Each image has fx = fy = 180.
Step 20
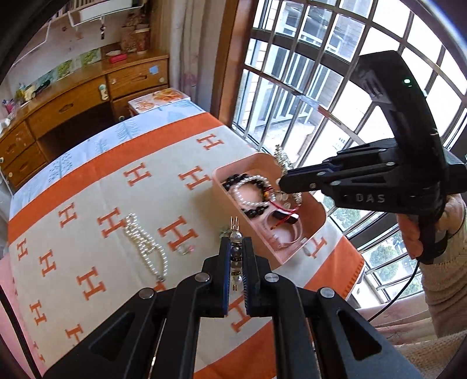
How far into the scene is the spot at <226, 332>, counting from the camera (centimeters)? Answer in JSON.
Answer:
{"estimate_cm": 19.5}
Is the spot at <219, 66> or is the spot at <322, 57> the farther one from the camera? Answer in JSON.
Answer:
{"estimate": "spot at <219, 66>"}
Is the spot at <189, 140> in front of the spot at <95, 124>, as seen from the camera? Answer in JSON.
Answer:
{"estimate": true}
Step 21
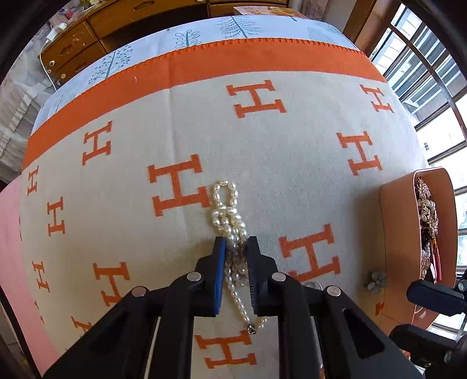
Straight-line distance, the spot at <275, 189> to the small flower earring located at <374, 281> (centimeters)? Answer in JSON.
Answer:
{"estimate_cm": 12.8}
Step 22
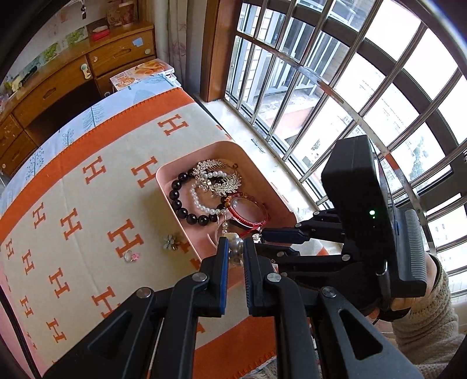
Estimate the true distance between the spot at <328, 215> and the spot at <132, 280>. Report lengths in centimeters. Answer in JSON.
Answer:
{"estimate_cm": 26.3}
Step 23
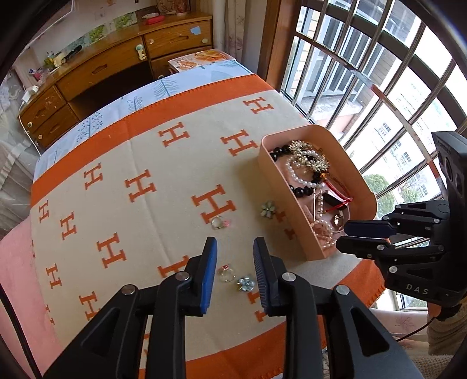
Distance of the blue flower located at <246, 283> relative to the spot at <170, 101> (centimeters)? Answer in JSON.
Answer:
{"estimate_cm": 36.5}
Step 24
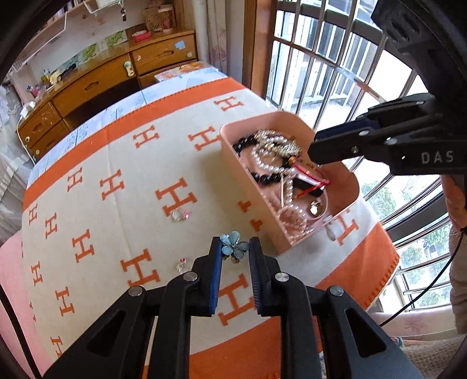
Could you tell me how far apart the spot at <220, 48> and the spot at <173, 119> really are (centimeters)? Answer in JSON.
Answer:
{"estimate_cm": 76.9}
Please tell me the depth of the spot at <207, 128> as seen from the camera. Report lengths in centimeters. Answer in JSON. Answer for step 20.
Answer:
{"estimate_cm": 41.9}
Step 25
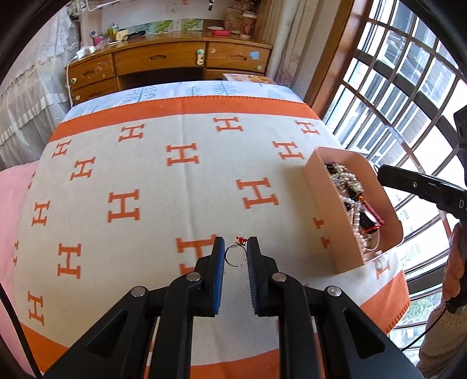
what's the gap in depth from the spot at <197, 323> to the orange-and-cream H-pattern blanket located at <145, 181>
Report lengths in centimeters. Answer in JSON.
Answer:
{"estimate_cm": 7.6}
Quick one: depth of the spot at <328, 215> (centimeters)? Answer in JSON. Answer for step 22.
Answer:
{"estimate_cm": 17.5}
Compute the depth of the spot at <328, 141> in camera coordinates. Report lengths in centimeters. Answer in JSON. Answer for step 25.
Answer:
{"estimate_cm": 33.1}
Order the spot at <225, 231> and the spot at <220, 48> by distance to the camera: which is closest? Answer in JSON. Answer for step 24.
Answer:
{"estimate": "spot at <225, 231>"}
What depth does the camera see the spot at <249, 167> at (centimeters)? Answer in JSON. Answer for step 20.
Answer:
{"estimate_cm": 34.4}
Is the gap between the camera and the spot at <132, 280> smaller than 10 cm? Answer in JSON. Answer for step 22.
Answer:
{"estimate": false}
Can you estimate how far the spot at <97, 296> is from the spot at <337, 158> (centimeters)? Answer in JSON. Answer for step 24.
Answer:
{"estimate_cm": 30.9}
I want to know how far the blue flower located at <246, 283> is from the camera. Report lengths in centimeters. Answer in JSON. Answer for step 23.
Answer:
{"estimate_cm": 20.3}
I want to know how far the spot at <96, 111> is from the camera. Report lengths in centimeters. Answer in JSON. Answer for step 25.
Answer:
{"estimate_cm": 29.5}
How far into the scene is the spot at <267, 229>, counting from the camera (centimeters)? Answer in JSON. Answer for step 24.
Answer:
{"estimate_cm": 20.8}
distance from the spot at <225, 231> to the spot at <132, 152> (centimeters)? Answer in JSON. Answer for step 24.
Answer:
{"estimate_cm": 21.4}
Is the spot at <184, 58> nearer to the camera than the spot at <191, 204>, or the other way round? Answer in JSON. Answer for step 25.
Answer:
{"estimate": "spot at <191, 204>"}
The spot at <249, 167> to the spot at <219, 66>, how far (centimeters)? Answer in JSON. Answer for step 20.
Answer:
{"estimate_cm": 66.0}
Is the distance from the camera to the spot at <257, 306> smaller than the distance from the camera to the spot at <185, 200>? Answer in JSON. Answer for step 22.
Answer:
{"estimate": true}
